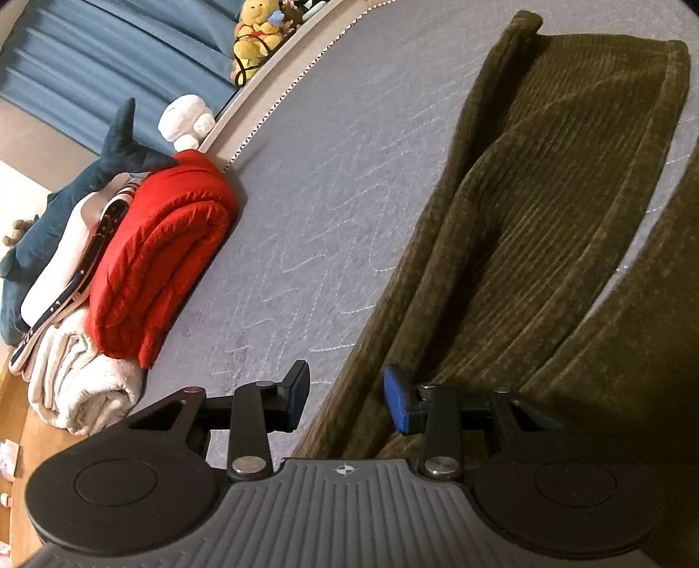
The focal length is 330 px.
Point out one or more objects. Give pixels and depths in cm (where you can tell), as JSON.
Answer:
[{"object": "folded red blanket", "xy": [162, 254], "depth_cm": 68.0}, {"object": "mattress", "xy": [328, 197], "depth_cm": 42.2}, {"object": "shark plush", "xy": [66, 197]}]

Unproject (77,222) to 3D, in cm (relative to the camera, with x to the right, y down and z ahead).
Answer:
(-72.1, -19.9, 63.8)

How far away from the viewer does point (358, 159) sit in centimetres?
40.8

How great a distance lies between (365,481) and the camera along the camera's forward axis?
5.2cm

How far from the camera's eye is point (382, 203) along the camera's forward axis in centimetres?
32.6

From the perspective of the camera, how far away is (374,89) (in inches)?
18.89

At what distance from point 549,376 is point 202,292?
2.339ft

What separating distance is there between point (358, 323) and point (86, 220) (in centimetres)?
82.4

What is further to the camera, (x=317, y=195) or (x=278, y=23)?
(x=278, y=23)

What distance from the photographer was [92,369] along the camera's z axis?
774mm

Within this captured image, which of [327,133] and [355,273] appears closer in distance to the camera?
[355,273]

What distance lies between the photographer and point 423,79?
0.38 m

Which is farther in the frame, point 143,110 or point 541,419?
point 143,110

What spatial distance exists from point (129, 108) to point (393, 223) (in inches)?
29.19

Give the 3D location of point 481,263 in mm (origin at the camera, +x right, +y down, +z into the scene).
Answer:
(73, -19, 170)

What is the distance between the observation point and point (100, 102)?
3.761 ft

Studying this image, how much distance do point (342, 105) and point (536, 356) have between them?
0.58m

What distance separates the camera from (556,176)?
15.0 centimetres
